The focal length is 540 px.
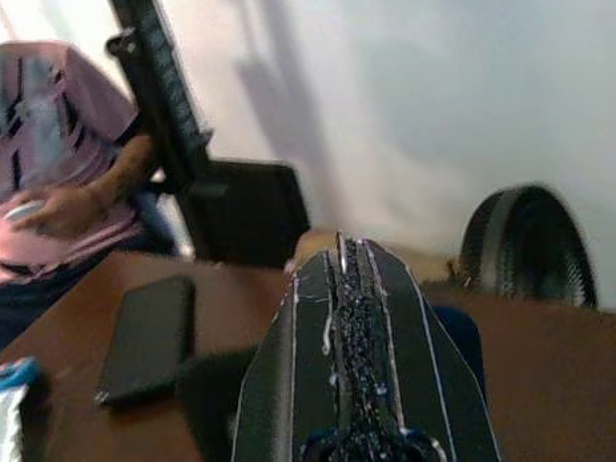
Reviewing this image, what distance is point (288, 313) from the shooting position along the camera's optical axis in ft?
0.286

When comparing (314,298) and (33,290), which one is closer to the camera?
(314,298)

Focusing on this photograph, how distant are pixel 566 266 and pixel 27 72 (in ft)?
3.025

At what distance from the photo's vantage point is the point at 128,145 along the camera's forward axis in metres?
1.000

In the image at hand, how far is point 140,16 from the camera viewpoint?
89.4 centimetres

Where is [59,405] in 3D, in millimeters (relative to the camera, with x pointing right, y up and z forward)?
(-222, -156, 482)

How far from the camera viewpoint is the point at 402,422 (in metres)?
0.066

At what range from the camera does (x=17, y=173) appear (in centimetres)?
91.3

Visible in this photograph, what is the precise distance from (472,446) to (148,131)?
100.6cm

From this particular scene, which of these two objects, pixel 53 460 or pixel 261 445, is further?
pixel 53 460

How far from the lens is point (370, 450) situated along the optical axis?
64 mm

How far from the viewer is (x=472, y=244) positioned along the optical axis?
2.207ft

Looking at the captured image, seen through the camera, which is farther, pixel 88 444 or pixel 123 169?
pixel 123 169

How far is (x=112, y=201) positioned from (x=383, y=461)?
37.10 inches

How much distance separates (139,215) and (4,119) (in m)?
0.294

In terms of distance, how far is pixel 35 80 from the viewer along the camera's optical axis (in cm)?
89.6

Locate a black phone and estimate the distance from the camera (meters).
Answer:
[149,334], 0.503 meters

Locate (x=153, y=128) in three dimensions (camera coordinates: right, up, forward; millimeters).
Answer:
(-285, 190, 979)
